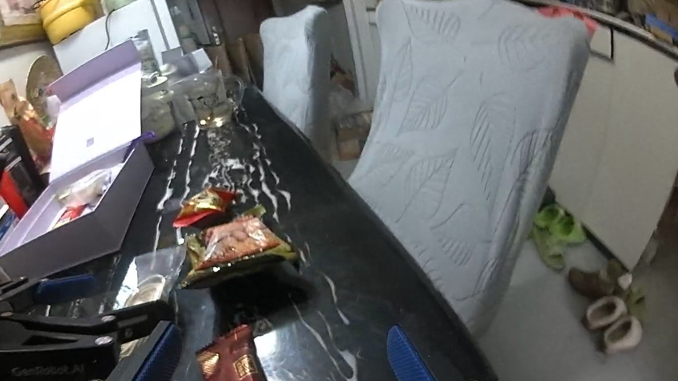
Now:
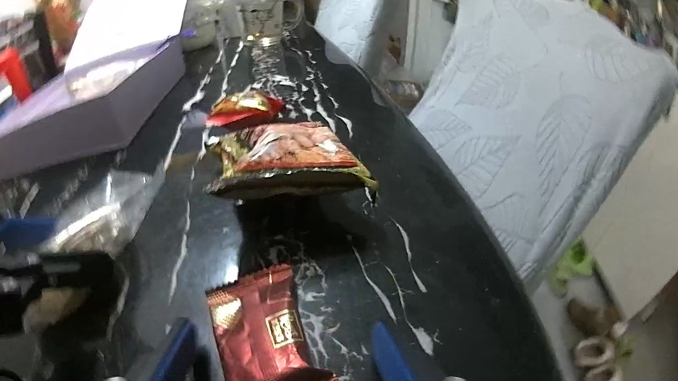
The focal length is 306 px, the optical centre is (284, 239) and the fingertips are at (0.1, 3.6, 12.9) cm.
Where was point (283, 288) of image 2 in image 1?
[243, 341]
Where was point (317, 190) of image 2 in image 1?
[254, 269]
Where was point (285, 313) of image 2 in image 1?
[245, 357]
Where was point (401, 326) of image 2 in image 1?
[331, 351]
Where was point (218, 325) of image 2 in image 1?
[206, 373]
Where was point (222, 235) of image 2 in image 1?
[201, 311]
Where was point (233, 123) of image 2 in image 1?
[194, 223]
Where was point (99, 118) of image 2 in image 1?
[92, 231]
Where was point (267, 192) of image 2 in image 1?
[220, 279]
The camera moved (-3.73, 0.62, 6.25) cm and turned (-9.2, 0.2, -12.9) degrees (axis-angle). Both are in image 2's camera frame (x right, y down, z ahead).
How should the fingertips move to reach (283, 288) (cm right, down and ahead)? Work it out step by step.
Same point in image 1: (243, 341)
Lens distortion: too large to triangulate
Estimated depth ≈ 13.2 cm
Right of the camera = (x − centre x) × depth / focal length = (283 − 284) × 13.2 / 306 = 0.0 cm
Down from the camera = (y − centre y) × depth / focal length = (288 − 239) × 13.2 / 306 = 2.1 cm
From the fingertips = (right, down, depth) − fingertips = (0.0, 2.1, 13.2) − (0.1, 3.6, 12.9) = (-0.1, -1.5, 0.3) cm
Is that point where the fingertips would close? maybe
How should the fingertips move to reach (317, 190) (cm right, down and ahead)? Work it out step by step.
Same point in image 1: (254, 269)
Lens distortion: small
With the camera's turn undone = (254, 269) rotated by (9.2, -0.2, 12.9) degrees = (253, 213)
Parallax in x = 253 − 317 = -64 px
Pixels from centre = 253 − 284 = -31 px
Depth = (focal length × move right − pixels from centre × move ahead) / parallax = (306 × (-3.73) − (-31) × 6.25) / (-64) = (-1141.38 − (-193.75)) / (-64) = -947.63 / (-64) = 14.8 cm
Right of the camera = (x − centre x) × depth / focal length = (317 − 284) × 14.8 / 306 = 1.6 cm
Down from the camera = (y − centre y) × depth / focal length = (190 − 239) × 14.8 / 306 = -2.4 cm
From the fingertips = (right, down, depth) − fingertips = (1.6, -2.4, 14.8) − (0.1, 3.6, 12.9) = (1.5, -6.0, 1.9) cm
Is that point where the fingertips would close? no
